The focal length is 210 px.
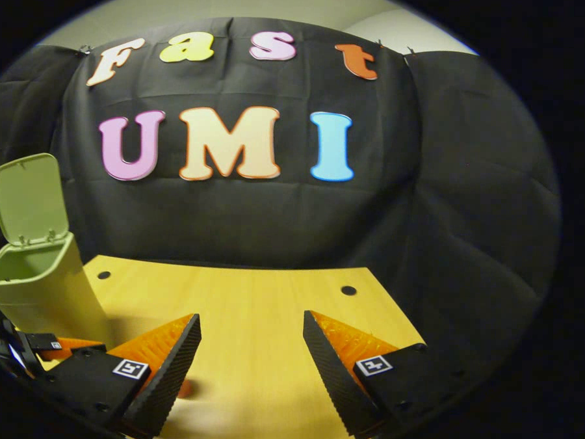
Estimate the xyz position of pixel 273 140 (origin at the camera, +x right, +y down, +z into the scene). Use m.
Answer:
(-0.053, -0.313, 0.698)

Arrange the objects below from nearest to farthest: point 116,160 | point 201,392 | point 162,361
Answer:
point 162,361
point 201,392
point 116,160

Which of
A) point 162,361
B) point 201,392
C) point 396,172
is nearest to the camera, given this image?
point 162,361

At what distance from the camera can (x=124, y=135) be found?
566 mm

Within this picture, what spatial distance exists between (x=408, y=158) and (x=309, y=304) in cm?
79.0

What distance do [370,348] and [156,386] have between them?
0.353ft

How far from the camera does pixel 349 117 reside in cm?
73.2

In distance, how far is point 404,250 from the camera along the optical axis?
92.3 cm

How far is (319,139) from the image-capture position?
72.7 centimetres

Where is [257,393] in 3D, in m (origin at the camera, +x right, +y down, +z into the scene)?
(-0.039, 0.350, 0.256)

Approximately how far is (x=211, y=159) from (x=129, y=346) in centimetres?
70.3

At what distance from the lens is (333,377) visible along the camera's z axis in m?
0.078

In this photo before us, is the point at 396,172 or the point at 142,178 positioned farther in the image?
the point at 396,172

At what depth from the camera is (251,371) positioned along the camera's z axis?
0.309 meters

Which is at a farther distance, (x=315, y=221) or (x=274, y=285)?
(x=315, y=221)

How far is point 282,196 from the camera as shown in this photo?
2.445 feet

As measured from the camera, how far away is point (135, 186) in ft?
2.047

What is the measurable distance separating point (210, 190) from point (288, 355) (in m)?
0.614

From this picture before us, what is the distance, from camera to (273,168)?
719 millimetres

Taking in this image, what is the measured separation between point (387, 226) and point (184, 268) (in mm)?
827

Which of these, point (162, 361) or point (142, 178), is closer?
point (162, 361)

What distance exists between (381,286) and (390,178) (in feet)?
1.571

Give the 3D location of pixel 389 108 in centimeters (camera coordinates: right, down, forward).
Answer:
(45.9, -55.1, 75.7)
